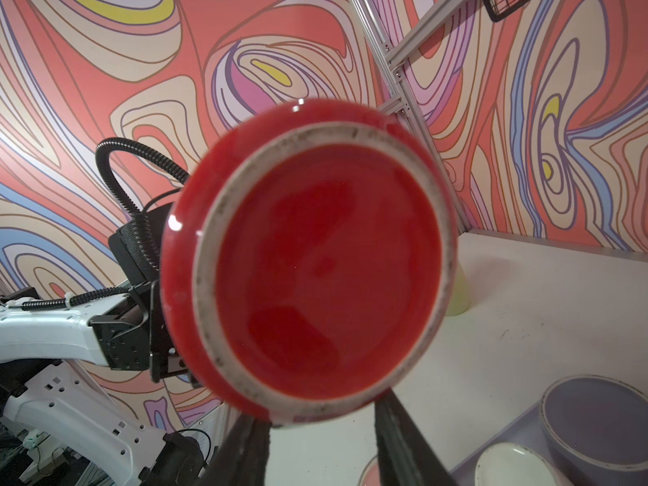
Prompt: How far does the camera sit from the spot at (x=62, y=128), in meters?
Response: I'd estimate 0.571 m.

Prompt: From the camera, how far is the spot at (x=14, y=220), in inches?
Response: 22.7 in, roughly.

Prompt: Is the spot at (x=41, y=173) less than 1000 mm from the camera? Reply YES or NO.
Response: YES.

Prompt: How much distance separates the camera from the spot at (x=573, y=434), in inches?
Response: Close to 8.6 in.

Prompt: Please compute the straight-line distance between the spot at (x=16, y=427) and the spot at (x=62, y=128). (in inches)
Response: Close to 21.2 in.

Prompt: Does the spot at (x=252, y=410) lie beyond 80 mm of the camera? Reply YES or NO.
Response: NO.

